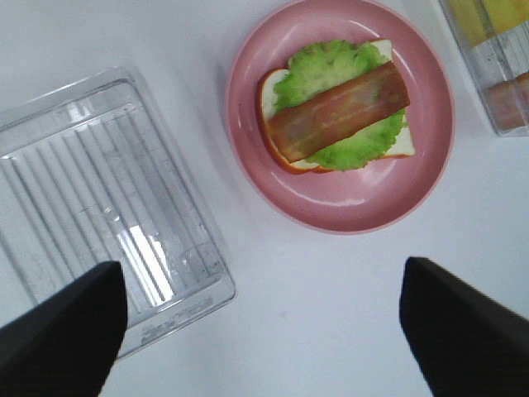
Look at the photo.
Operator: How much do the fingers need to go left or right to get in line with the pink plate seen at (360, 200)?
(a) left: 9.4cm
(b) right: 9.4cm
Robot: (b)
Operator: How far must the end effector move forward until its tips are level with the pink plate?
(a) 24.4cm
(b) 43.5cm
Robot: (a)
